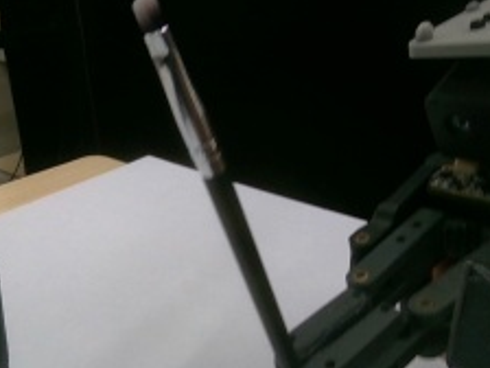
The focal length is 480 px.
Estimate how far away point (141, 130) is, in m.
1.369
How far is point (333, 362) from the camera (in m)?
0.138
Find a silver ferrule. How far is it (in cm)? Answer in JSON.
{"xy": [189, 112], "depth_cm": 9.7}
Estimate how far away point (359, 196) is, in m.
0.990
